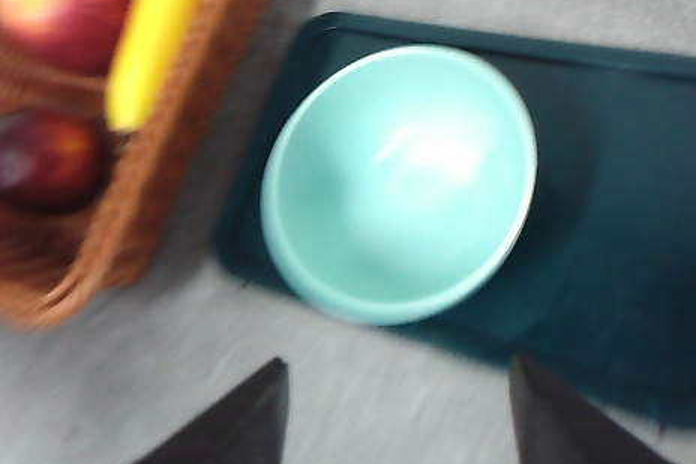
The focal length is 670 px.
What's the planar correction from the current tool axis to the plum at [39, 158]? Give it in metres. left: 0.187 meters, down: 0.029 meters
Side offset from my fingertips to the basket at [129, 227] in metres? left: 0.132 meters
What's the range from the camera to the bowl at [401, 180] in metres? approx. 0.343 meters
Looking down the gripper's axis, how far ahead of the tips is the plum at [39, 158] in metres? approx. 0.239 meters
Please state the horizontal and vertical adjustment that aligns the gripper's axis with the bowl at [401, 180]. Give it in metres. right: 0.002 meters, down: 0.035 meters
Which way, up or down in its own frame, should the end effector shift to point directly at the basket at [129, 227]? down
